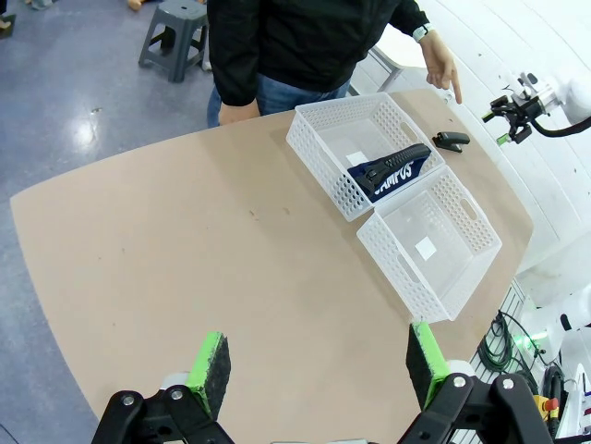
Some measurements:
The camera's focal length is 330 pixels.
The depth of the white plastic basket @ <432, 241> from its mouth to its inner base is 2.8 in.
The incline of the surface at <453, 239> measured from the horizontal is 2 deg.
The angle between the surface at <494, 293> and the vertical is 90 deg.
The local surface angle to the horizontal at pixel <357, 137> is 1 deg.
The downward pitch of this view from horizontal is 52 deg.
